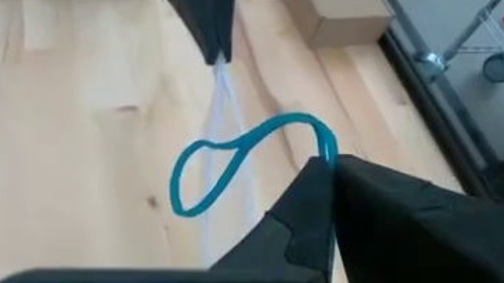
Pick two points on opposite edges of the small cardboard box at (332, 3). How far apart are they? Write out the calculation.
Real size: about 12.3 cm
Opposite edges: (286, 3), (384, 3)
Size in pixels = 384 - 286 = 98 px
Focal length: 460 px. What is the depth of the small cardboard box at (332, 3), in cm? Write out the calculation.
Distance from the camera = focal length * real size / size in pixels = 460 * 12.3 / 98 = 57.7 cm
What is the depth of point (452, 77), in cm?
178.0
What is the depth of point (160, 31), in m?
0.493
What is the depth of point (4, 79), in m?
0.401
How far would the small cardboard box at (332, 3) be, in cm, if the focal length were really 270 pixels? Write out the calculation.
Distance from the camera = focal length * real size / size in pixels = 270 * 12.3 / 98 = 33.9 cm
